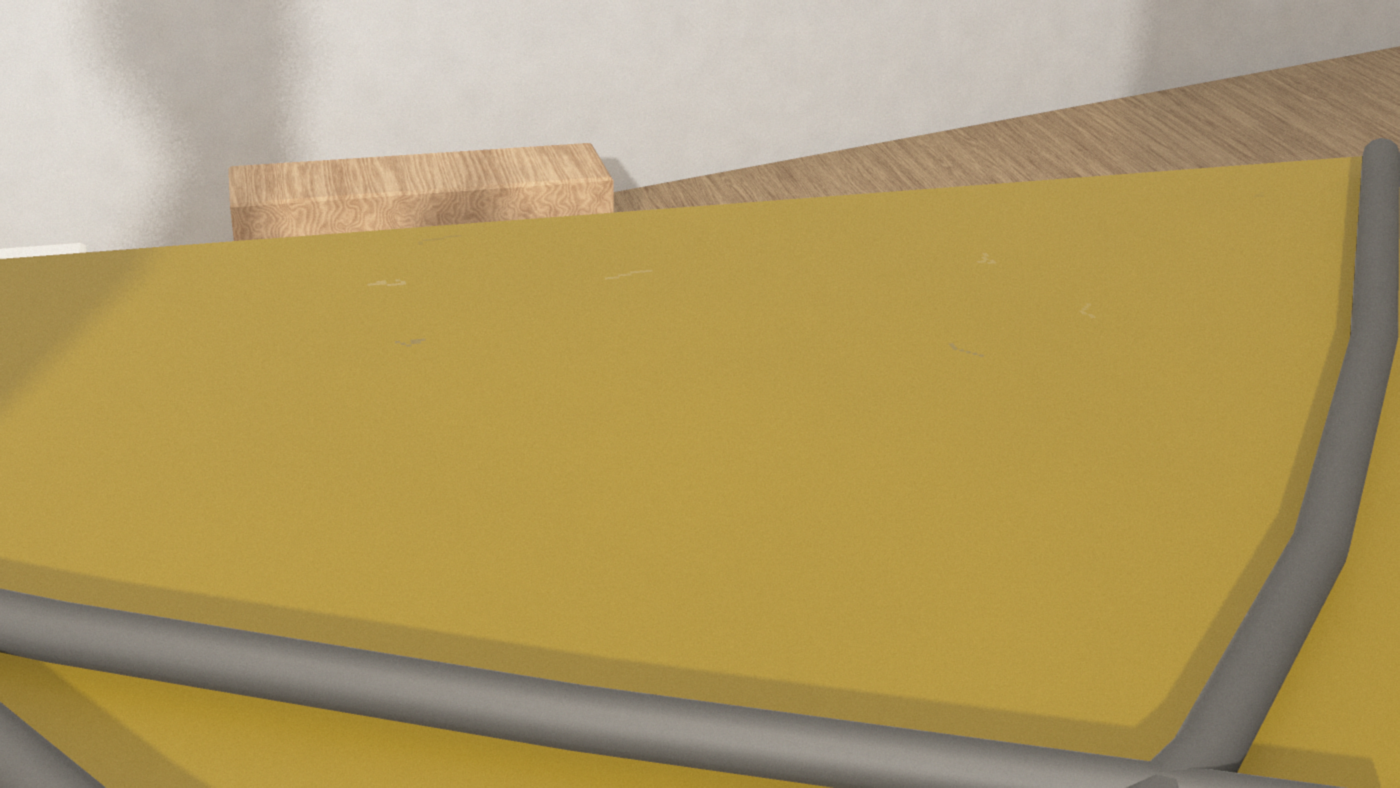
[request] Does the spot at (1370, 543) appear closer to the camera than the spot at (633, 731) in this picture? Reply YES or NO.
[reply] NO
[request] which one is more distant the spot at (1240, 2) or the spot at (757, 760)
[reply] The spot at (1240, 2)
[request] depth from camera for the spot at (1007, 649)
Answer in cm. A rough figure will do.
[reply] 18 centimetres
[request] Which is closest to the camera between the spot at (21, 339) and the spot at (722, 629)?
[reply] The spot at (722, 629)
[request] If I drew a straight line from the spot at (633, 731) to the spot at (1370, 543), how long would it be? Answer in cm. A rough figure will do.
[reply] 10 centimetres
[request] The spot at (722, 629) is how far from the spot at (1007, 649)? Answer in cm. A rough figure will do.
[reply] 3 centimetres
